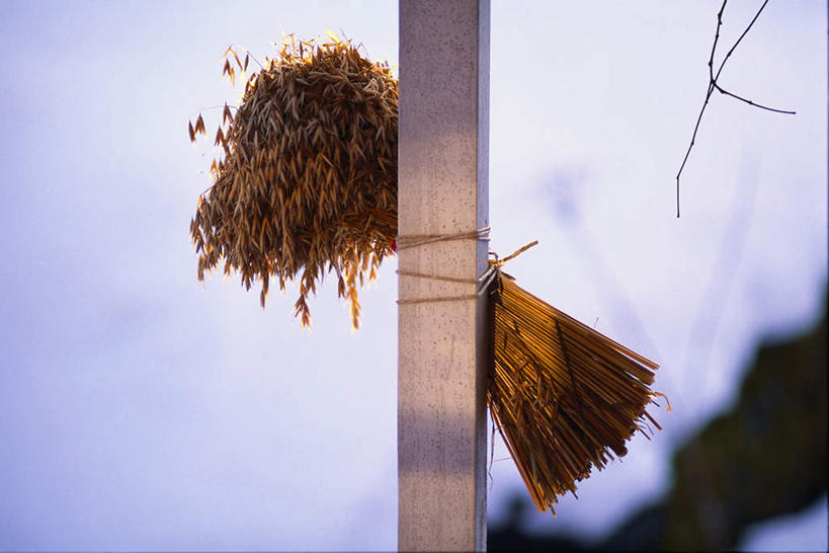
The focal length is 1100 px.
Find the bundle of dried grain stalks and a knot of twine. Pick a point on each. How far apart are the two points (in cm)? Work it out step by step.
Bundle of dried grain stalks: at (347, 230), depth ≈ 115.5 cm
Knot of twine: at (448, 238), depth ≈ 107.5 cm
Offset in the image plane ≈ 10.4 cm
Depth offset = 115.5 - 107.5 = 8.0 cm
Distance = √(offset in the image plane² + depth offset²) = √(10.4² + 8.0²) = 13.1 cm
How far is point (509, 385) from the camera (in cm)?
113.9
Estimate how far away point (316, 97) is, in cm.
114.5
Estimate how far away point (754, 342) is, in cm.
72.0
